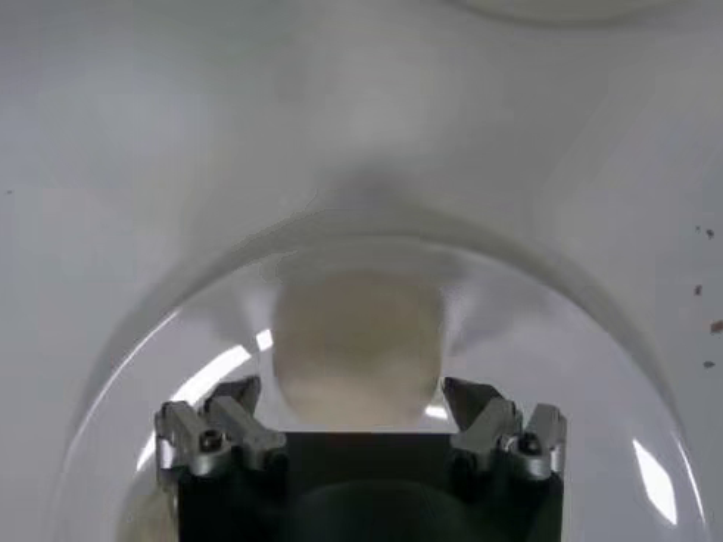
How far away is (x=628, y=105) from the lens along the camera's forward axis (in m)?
0.280

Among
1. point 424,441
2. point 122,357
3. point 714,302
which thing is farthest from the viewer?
point 714,302

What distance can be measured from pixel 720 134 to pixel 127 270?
335 millimetres

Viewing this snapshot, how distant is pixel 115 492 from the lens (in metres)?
0.234

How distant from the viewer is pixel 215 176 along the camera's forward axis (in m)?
0.262

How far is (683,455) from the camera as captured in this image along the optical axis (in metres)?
0.247

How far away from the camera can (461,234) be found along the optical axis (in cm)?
26.9

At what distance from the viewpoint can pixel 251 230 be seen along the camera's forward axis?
261 millimetres

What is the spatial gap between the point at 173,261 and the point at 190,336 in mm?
48

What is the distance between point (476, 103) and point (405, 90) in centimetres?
4.0

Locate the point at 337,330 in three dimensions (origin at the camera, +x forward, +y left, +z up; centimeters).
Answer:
(24.4, 1.2, -3.0)

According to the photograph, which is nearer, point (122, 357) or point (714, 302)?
point (122, 357)

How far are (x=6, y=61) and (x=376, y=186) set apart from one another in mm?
217

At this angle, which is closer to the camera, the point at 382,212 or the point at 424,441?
the point at 424,441

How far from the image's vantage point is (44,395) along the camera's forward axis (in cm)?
24.9

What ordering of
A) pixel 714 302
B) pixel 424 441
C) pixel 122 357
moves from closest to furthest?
pixel 424 441, pixel 122 357, pixel 714 302

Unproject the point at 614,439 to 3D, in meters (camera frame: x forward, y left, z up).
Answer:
(0.252, -0.127, -0.085)

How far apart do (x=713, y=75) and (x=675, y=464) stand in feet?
0.695

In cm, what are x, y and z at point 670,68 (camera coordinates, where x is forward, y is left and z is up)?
(28.4, -17.2, 11.3)

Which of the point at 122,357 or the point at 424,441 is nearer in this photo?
the point at 424,441

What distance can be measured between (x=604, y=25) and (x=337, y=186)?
6.95 inches

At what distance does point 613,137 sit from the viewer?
278 millimetres

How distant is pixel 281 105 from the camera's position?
0.267 meters
